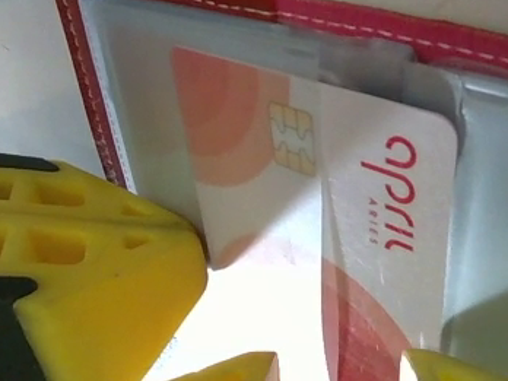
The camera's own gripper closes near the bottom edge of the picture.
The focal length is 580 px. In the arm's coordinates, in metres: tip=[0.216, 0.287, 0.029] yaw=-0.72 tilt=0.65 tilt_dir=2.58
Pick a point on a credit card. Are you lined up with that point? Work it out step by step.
Credit card: pixel (364, 203)
Spot straight below the gripper: (379, 336)
Error right in the image: about -0.005 m
Error up in the image: about 0.027 m
Image right, in the arm's axes = (cos(yaw), sin(yaw)) = (cos(-0.72), sin(-0.72)) = (0.752, -0.659)
Image up, in the arm's axes = (-sin(yaw), cos(yaw)) = (0.659, 0.752)
Move = error right * image right + error up * image up = -0.005 * (0.752, -0.659) + 0.027 * (0.659, 0.752) = (0.014, 0.024) m
New position = tip + move = (0.216, 0.287) + (0.014, 0.024) = (0.230, 0.311) m
Length of the move = sqrt(0.014^2 + 0.024^2) = 0.028 m
Lined up (within 0.02 m)? 0.028 >= 0.02, so no
